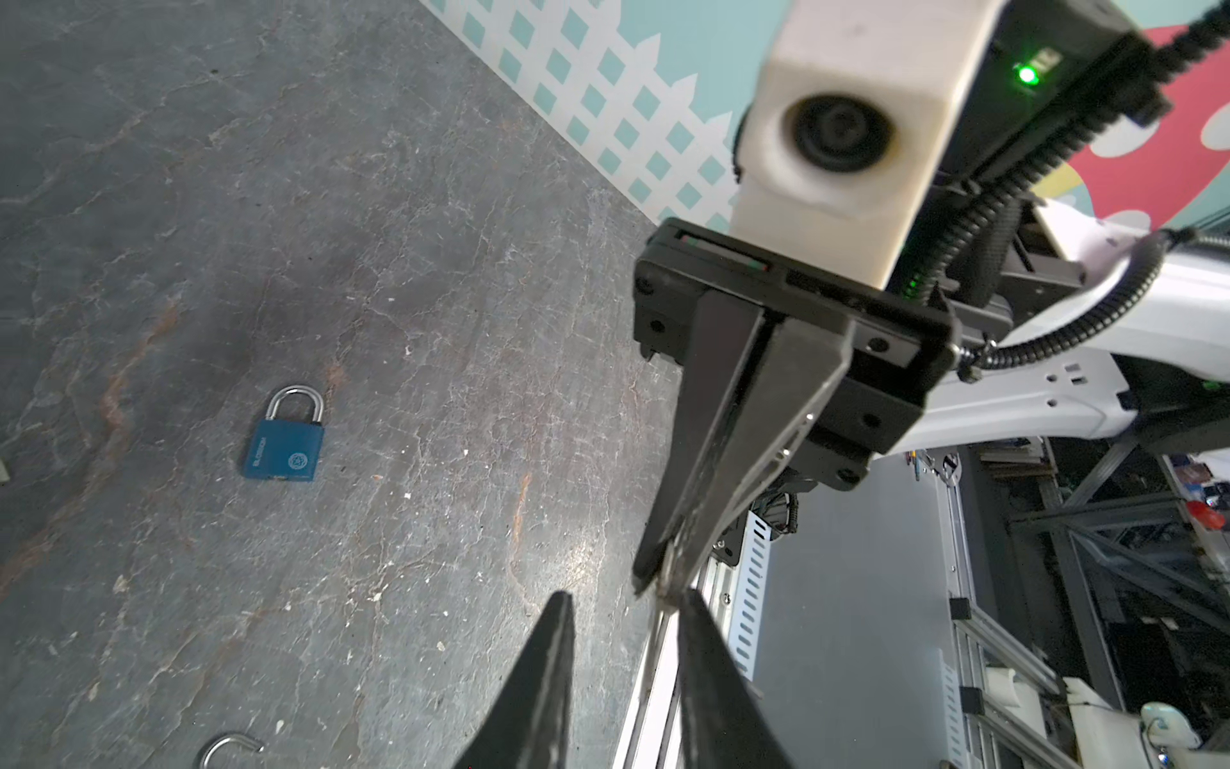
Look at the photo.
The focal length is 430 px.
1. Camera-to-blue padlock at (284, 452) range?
Approximately 0.282 m.
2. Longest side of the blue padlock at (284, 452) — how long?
I'd put the blue padlock at (284, 452) at 0.063 m.
